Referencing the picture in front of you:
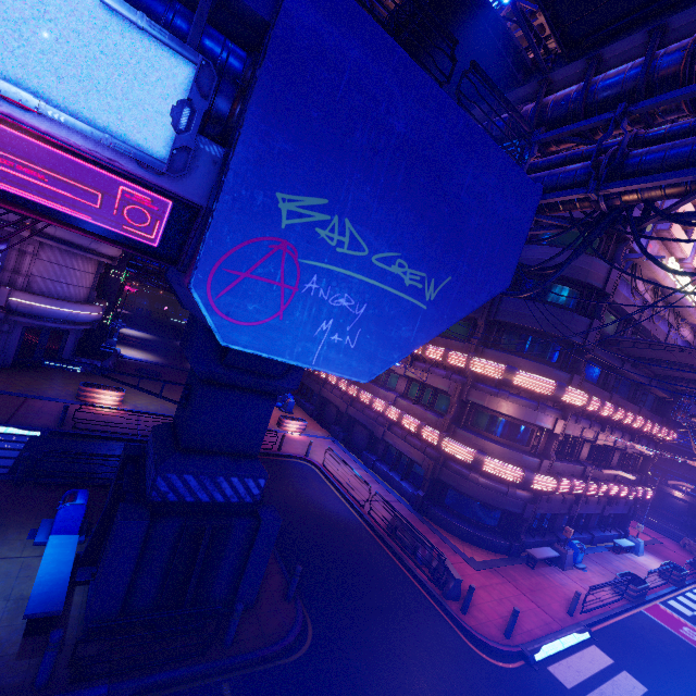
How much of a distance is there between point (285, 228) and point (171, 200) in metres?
1.79

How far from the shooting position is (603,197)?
9.61 m

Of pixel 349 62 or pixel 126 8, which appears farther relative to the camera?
pixel 349 62

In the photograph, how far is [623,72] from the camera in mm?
9758

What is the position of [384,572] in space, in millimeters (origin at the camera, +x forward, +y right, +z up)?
(13812, 1446, -8913)

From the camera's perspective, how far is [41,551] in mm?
9414

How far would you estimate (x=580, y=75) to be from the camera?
36.8ft

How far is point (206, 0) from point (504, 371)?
17.4 meters

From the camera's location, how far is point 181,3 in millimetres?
5195

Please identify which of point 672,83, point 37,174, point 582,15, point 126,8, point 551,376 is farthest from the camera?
point 551,376

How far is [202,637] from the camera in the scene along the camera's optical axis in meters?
8.58

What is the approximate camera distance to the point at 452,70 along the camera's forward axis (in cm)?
731

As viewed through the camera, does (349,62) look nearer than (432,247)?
Yes

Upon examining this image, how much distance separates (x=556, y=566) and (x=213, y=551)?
1908 centimetres

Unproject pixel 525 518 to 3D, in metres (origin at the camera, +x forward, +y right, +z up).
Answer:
(18.52, 9.46, -9.06)

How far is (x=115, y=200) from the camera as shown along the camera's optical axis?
5320mm

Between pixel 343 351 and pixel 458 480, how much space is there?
15.0 meters

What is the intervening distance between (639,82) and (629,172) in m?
2.52

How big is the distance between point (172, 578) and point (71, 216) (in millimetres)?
8347

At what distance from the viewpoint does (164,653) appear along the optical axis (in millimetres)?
7941

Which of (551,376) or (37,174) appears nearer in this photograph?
(37,174)

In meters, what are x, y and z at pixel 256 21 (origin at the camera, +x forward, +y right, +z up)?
(5.36, -1.41, 5.03)

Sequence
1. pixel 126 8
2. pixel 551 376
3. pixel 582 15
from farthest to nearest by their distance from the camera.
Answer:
1. pixel 551 376
2. pixel 582 15
3. pixel 126 8
